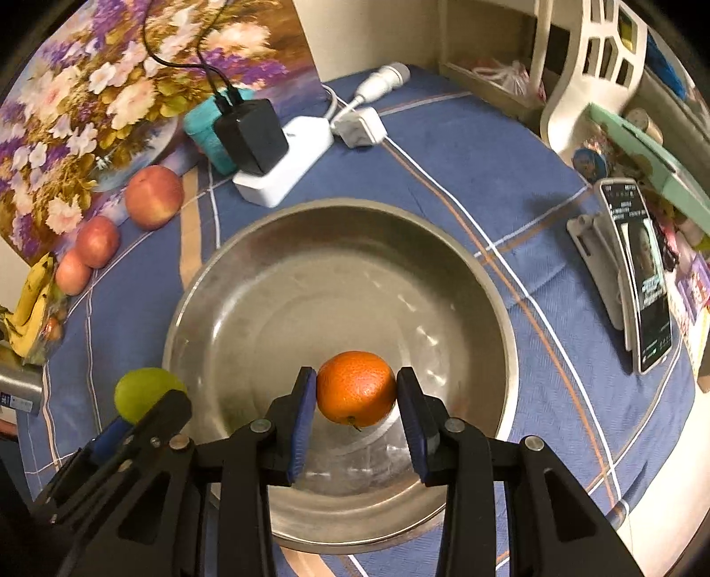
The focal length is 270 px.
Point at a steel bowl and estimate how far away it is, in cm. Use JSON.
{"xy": [248, 249], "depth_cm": 19.8}
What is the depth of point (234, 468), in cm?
5.6
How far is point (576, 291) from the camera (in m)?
0.170
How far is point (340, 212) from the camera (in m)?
0.192
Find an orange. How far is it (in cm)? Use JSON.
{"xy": [356, 387], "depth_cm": 10.8}
